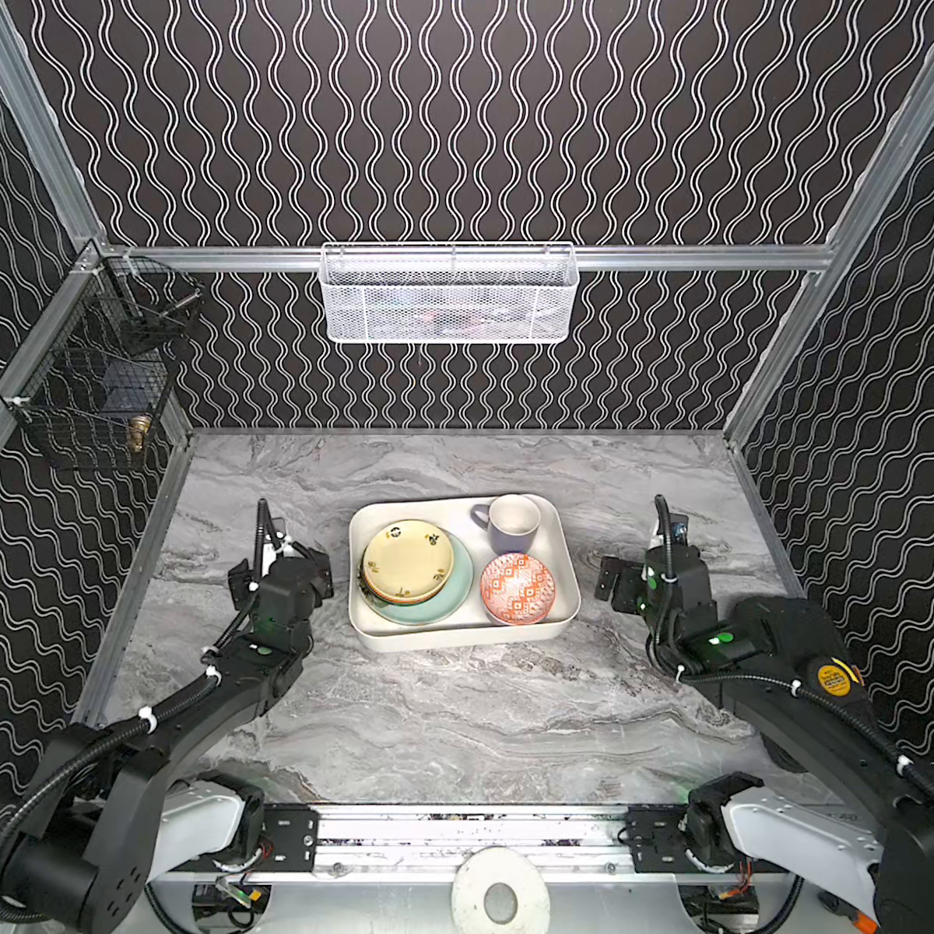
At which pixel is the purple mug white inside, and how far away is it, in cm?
(512, 521), 105.1 cm
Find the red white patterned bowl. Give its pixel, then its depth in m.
(517, 588), 0.948 m
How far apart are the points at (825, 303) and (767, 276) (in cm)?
11.1
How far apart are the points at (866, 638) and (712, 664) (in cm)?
48.0
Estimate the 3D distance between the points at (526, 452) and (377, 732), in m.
0.620
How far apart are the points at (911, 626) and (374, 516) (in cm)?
79.9
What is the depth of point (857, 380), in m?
0.907
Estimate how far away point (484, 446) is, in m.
1.206
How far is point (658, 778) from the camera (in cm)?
81.0
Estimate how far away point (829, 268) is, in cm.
94.1
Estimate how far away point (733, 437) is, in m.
1.246
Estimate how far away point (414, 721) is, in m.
0.860
